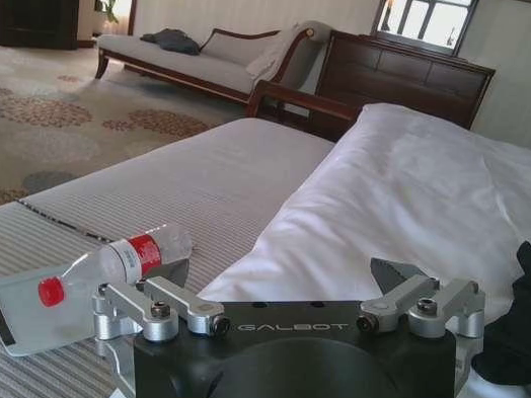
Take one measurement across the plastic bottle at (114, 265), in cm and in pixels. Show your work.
True span ≈ 21.4 cm
Opposite edges: (38, 292), (190, 239)
Apparent span = √((190 − 38)² + (292 − 239)²) = 161 px
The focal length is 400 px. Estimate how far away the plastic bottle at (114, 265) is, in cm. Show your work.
Depth = focal length × true span / apparent span = 400 × 21.4 / 161 = 53.2 cm
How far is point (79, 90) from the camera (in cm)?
301.4
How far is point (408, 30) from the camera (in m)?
3.180
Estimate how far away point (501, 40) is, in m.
2.990
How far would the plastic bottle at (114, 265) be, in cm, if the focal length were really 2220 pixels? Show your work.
Depth = focal length × true span / apparent span = 2220 × 21.4 / 161 = 295.1 cm
